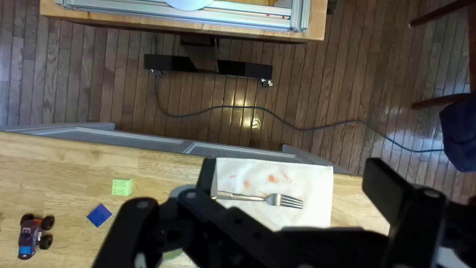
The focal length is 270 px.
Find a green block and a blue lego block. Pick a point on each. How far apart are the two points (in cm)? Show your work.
Green block: at (121, 184), depth ≈ 56.1 cm
Blue lego block: at (99, 214), depth ≈ 56.2 cm
Difference in the image plane ≈ 7.6 cm
Depth difference = 56.2 − 56.1 = 0.1 cm
Straight-line distance = √(difference in the image plane² + depth difference²) = √(7.6² + 0.1²) = 7.6 cm
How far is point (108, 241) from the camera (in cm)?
9.0
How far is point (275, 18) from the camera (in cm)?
61.0
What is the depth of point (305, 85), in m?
1.464
